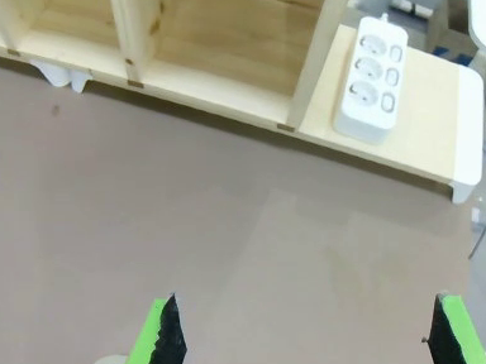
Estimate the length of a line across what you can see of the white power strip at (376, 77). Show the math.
True span ~ 6.9 cm
Opposite edges: (349, 70), (401, 84)
Apparent span = sqrt((401 - 349)**2 + (84 - 70)**2) = 54 px
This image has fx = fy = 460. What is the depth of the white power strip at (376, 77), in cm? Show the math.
Depth = focal length * true span / apparent span = 460 * 6.9 / 54 = 58.8 cm
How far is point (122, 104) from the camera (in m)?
0.58
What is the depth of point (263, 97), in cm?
54.0
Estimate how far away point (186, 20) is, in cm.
56.3
